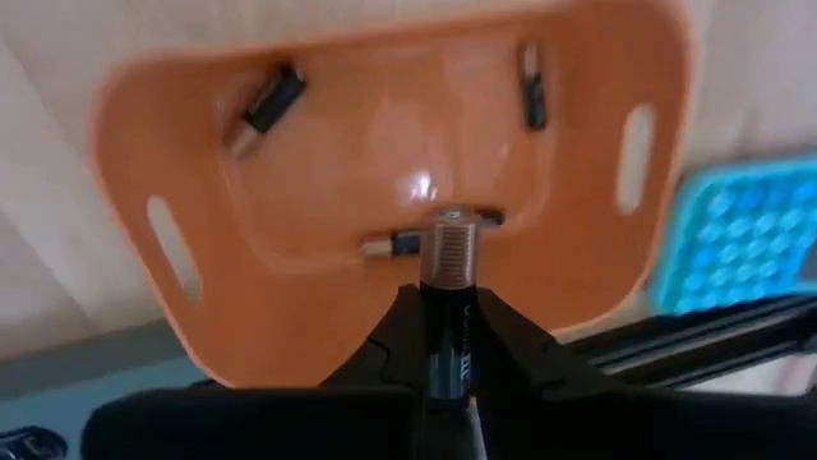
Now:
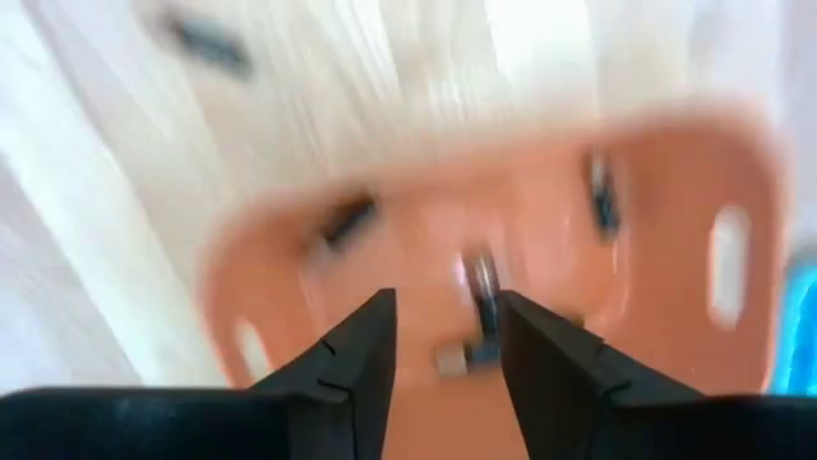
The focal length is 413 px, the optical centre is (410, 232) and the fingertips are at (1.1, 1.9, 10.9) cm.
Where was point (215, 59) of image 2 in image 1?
out of view
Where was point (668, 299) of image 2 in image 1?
[580, 196]
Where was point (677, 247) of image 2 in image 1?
[594, 144]
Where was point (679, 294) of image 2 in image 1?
[590, 191]
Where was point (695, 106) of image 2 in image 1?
out of view
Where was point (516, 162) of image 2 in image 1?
[449, 40]
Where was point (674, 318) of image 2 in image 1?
[583, 214]
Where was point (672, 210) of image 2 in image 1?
[594, 107]
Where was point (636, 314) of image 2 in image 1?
[552, 213]
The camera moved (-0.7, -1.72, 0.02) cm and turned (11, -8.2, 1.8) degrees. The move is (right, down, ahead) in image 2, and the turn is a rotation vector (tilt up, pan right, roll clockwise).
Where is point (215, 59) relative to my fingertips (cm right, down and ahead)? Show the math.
In image 1: out of view, so can't triangulate
Estimated depth ≈ 18.7 cm
Right of the camera = (x - centre x) · depth / focal length = (215 - 410) · 18.7 / 413 = -8.8 cm
Down from the camera = (y - centre y) · depth / focal length = (59 - 232) · 18.7 / 413 = -7.8 cm
From the fingertips = (right, down, depth) - fingertips = (-8.8, -7.8, 18.7) - (1.1, 1.9, 10.9) = (-9.9, -9.7, 7.8) cm
Between the fingers? no
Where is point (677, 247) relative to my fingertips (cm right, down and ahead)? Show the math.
In image 1: (594, 144)
Lens distortion: small
Corrected for the turn = (594, 144) rotated by (-11, 8.2, -1.8) degrees = (663, 214)
Shift in y = 214 - 247 = -33 px
Pixels from centre = 214 - 232 = -18 px
Depth = (focal length · move down - pixels from centre · move ahead) / shift = (413 · (-1.72) - (-18) · 0.02) / (-33) = (-710.36 - (-0.36)) / (-33) = -710 / (-33) = 21.5 cm
Right of the camera ≈ 14.1 cm
Down from the camera ≈ 0.8 cm
From the fingertips = (right, down, depth) - fingertips = (14.1, 0.8, 21.5) - (1.1, 1.9, 10.9) = (13.0, -1.1, 10.6) cm
Between the fingers? no
